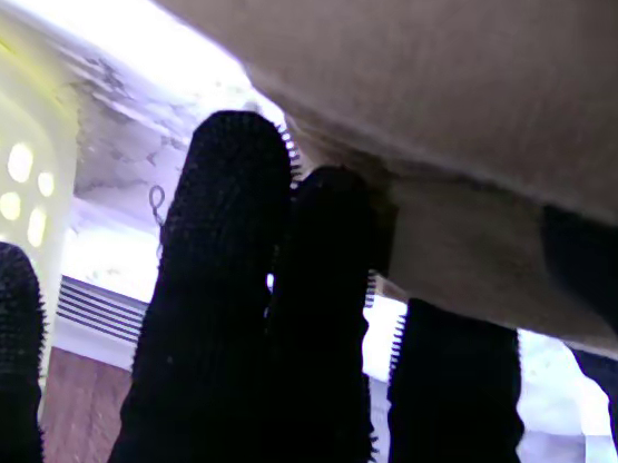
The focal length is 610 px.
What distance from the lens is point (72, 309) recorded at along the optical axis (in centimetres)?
52.0

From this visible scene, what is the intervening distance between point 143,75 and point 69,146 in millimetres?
50

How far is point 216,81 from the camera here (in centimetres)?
22.8

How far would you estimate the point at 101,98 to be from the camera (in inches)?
9.69

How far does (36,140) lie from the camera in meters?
0.221

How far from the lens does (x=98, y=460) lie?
0.495m

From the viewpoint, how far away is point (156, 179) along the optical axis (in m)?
0.314

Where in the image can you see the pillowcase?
(589, 6)

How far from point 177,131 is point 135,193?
3.17 inches

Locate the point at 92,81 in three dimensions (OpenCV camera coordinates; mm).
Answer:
(-86, -59, 236)

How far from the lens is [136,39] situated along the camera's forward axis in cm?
21.0

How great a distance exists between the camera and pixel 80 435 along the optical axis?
49.1 cm

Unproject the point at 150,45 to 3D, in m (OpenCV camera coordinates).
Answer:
(-0.056, -0.066, 0.212)
